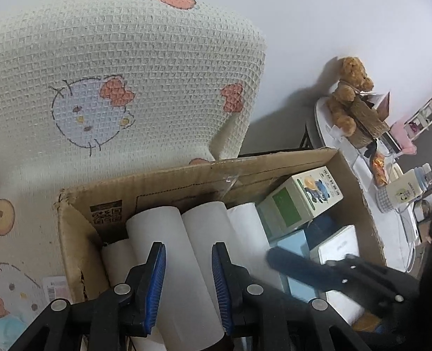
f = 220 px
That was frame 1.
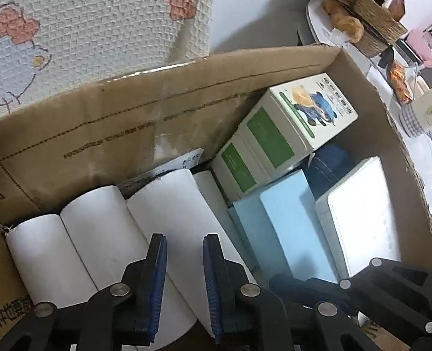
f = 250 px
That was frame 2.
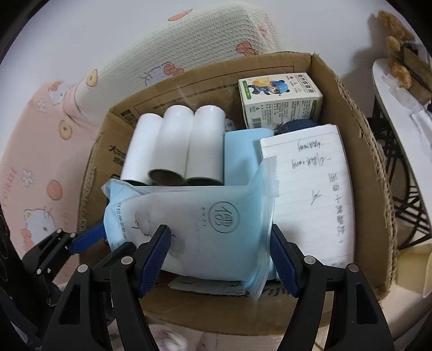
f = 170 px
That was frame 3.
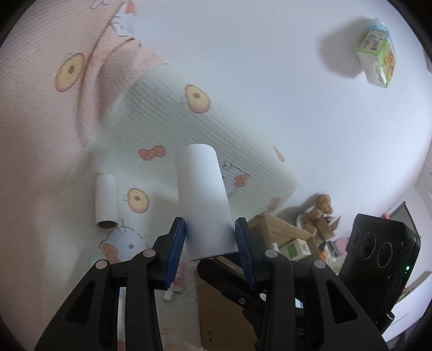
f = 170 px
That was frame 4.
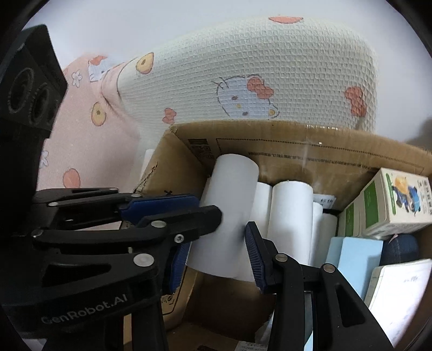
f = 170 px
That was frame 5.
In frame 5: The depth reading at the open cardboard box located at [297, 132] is 10.2 cm.
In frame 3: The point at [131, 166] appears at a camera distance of 17.1 cm.
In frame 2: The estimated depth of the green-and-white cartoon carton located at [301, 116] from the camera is 15.6 cm.
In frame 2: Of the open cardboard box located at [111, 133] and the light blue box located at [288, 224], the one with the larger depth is the light blue box.
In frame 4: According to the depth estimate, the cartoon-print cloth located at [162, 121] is 30.0 cm from the camera.
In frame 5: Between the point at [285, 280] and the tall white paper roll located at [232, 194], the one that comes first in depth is the point at [285, 280].
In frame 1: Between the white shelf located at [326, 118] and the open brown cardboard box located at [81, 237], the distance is 67.6 cm.
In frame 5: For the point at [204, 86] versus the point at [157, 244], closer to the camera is the point at [157, 244].
